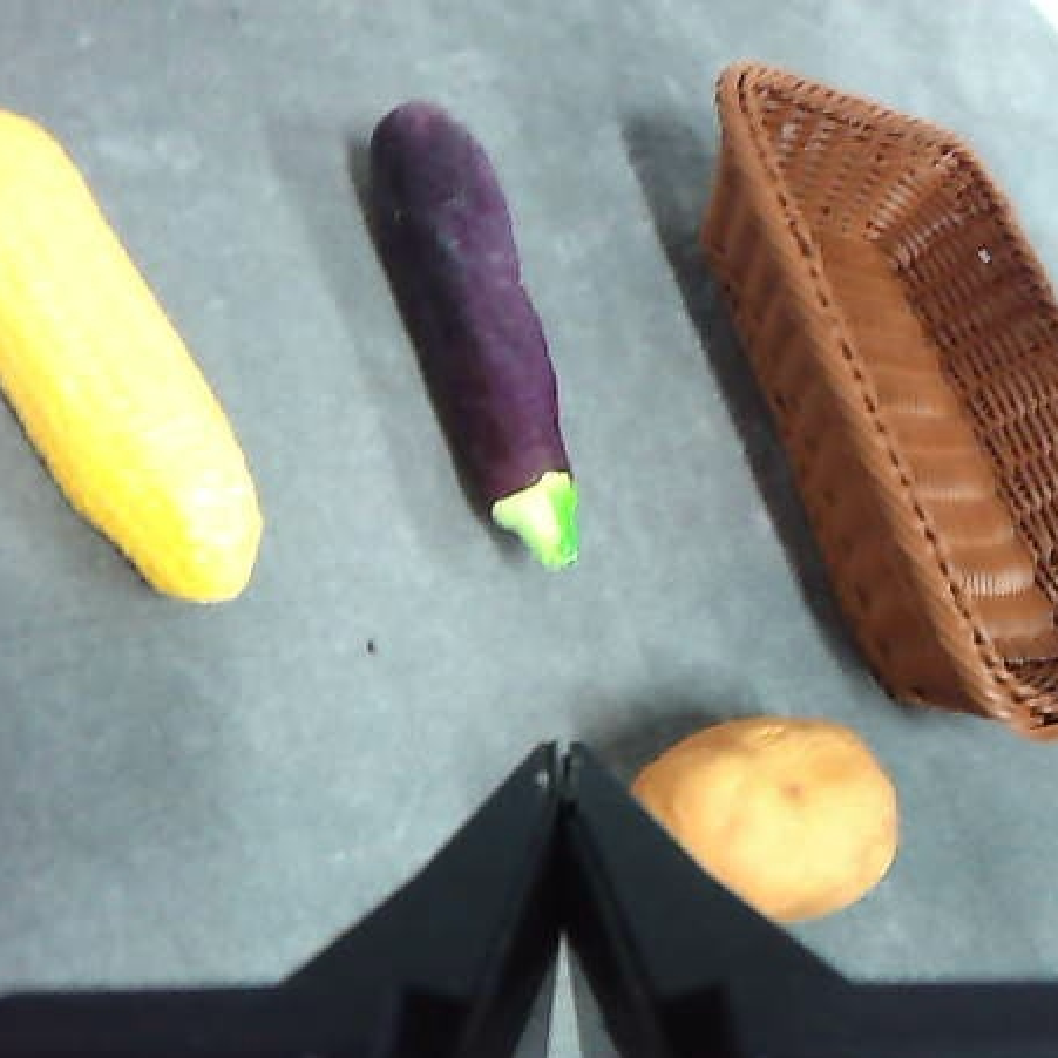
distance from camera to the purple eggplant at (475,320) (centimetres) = 32.9
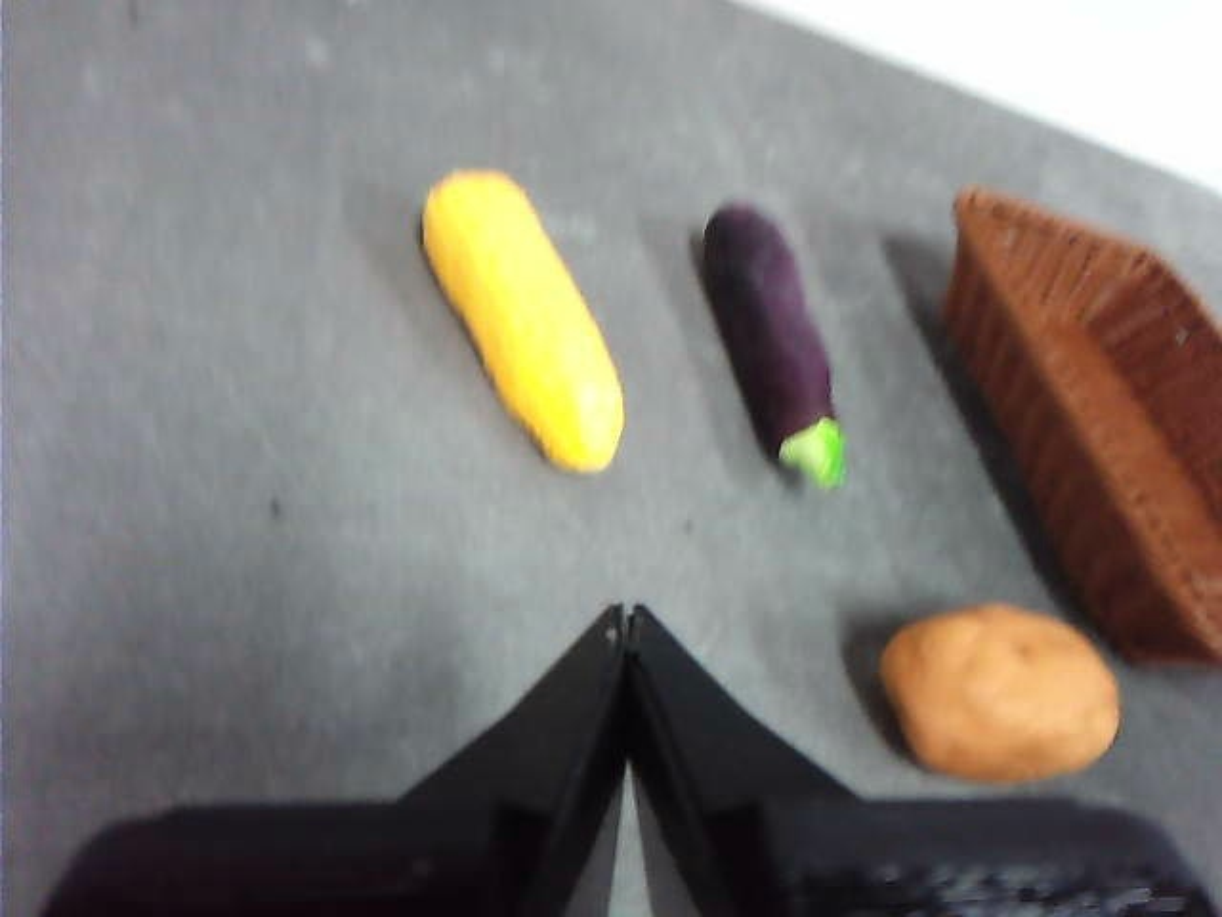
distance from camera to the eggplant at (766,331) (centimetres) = 38.0
